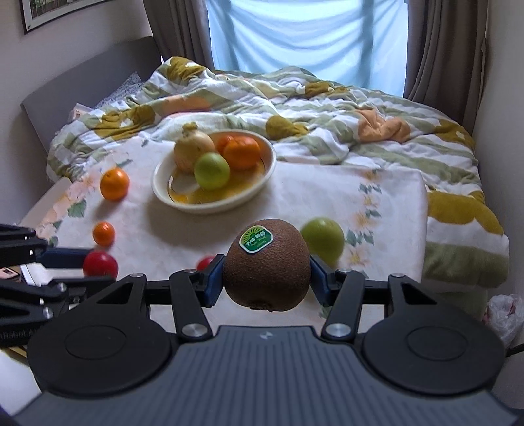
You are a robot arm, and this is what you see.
From the camera's viewpoint, the farther of the yellow onion-like fruit @ (193, 149) and the cream bowl @ (210, 208) is the yellow onion-like fruit.
The green fruit @ (211, 170) has a width of five centimetres.
The segment joining the rumpled flowered duvet @ (327, 108) and the cream bowl @ (210, 208) has a length of eighty-one centimetres.
The real-world distance between the brown kiwi @ (267, 265) and the yellow onion-like fruit @ (193, 149) is approximately thirty centimetres.
